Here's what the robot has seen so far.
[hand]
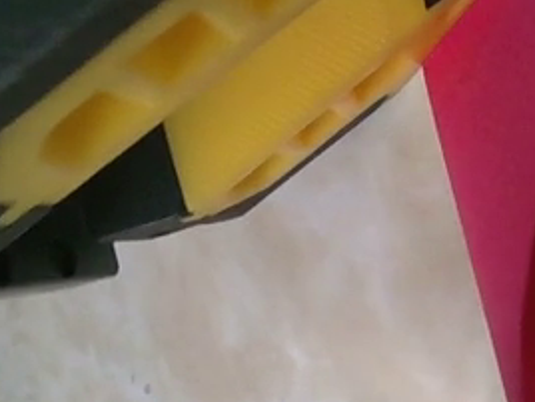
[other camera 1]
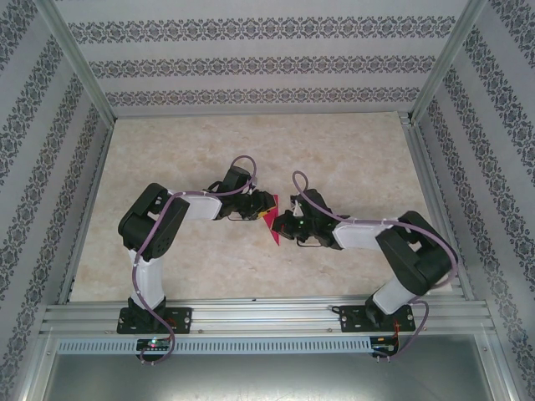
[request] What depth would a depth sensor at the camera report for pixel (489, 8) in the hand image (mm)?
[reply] 111 millimeters.
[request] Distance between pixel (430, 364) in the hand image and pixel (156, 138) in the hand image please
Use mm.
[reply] 60 millimeters.
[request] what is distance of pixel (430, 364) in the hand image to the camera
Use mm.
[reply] 134 millimeters.
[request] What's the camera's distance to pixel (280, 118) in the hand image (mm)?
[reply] 114 millimeters.
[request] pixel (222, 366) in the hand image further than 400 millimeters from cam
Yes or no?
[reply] No.
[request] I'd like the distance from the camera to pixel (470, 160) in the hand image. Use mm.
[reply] 117 millimeters.
